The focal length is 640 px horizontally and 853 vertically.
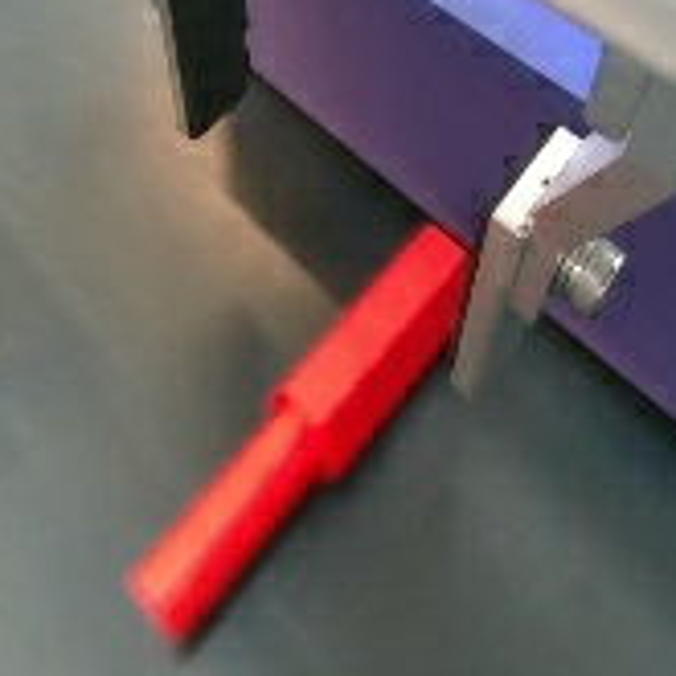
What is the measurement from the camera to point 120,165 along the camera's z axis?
0.20 m

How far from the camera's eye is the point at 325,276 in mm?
187

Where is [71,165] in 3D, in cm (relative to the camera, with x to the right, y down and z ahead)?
(-8.7, -4.2, 20.4)

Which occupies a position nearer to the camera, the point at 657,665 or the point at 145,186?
the point at 657,665

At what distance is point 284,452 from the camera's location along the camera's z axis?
0.14 meters

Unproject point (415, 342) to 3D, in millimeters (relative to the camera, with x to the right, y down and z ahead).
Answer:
(19, 1, 160)

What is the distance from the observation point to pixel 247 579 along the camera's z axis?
0.15m

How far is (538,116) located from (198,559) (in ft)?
0.35

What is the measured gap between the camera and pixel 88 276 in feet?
0.60

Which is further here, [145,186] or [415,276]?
[145,186]

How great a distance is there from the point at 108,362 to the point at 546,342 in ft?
0.39

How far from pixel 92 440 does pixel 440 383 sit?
92 millimetres

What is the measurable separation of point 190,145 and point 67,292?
5.6cm

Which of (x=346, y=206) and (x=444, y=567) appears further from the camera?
(x=346, y=206)

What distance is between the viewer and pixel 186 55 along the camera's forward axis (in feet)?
0.52

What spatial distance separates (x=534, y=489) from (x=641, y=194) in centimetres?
7.8

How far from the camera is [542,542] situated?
0.15 metres

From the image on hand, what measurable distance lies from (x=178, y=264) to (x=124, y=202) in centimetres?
2.7

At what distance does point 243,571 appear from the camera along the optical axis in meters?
0.15

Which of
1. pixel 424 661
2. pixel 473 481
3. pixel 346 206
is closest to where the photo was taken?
pixel 424 661

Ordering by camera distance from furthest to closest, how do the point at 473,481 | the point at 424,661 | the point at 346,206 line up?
the point at 346,206 → the point at 473,481 → the point at 424,661

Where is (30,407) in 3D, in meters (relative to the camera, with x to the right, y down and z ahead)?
(-0.081, 0.014, 0.163)

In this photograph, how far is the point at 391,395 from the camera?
15.8 centimetres
